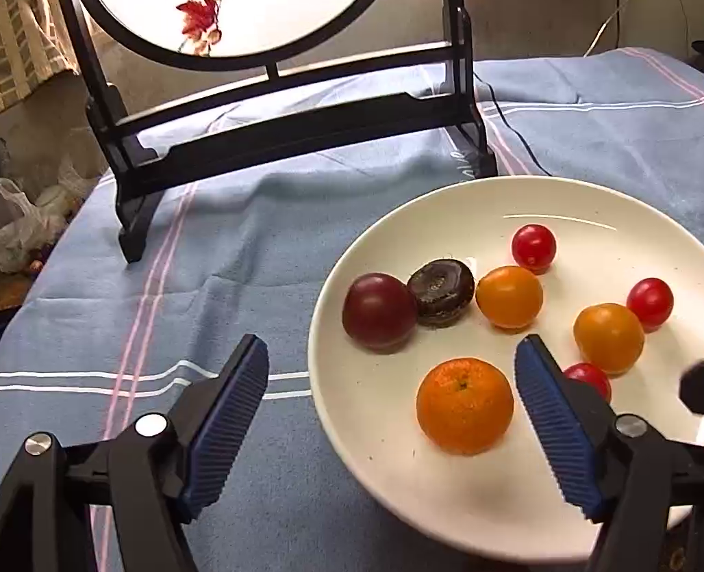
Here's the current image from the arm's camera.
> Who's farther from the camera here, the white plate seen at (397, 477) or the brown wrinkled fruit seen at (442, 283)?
The brown wrinkled fruit
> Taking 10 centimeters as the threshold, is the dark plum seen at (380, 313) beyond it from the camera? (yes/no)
Yes
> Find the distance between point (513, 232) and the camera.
28.2 centimeters
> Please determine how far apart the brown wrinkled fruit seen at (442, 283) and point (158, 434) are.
19.1 centimeters
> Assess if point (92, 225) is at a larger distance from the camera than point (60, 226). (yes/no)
No
